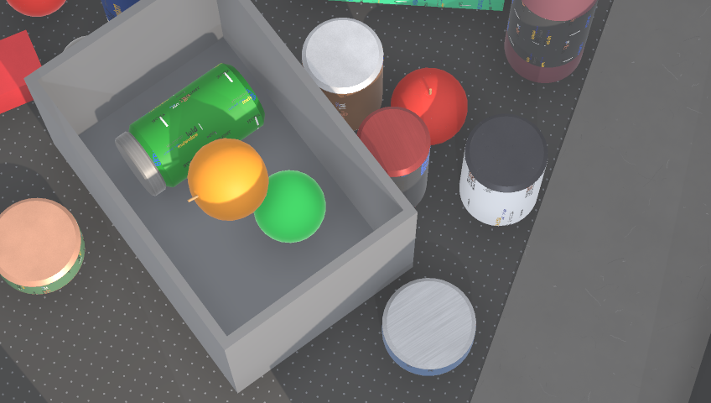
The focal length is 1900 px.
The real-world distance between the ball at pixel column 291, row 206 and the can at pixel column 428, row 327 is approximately 0.16 meters.
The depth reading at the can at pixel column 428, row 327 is 1.72 meters.
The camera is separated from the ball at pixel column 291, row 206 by 1.72 meters.
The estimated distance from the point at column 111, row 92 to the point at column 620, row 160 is 0.94 meters.
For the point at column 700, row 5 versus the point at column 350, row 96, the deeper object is the point at column 700, row 5.
